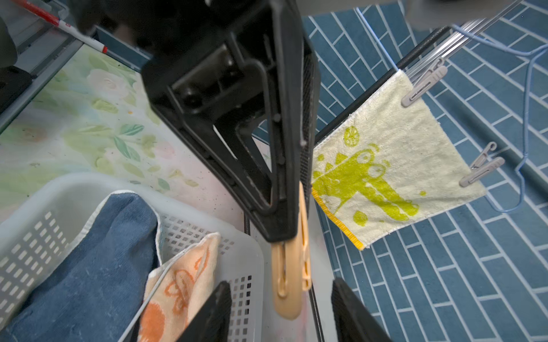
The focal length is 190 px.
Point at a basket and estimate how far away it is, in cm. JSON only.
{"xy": [60, 197], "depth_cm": 19.1}
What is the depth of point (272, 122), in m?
0.07
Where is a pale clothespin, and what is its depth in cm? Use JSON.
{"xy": [436, 71], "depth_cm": 25.7}
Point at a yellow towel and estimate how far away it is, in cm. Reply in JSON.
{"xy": [389, 165], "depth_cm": 32.8}
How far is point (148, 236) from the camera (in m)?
0.23
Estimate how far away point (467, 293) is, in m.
0.41
